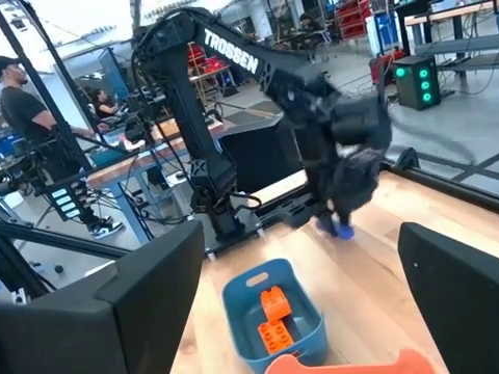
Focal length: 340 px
Query: Give the distance from the end effector fingertips to the blue tray at <272, 274>. [centimeters]
Result: About 39.0 cm.
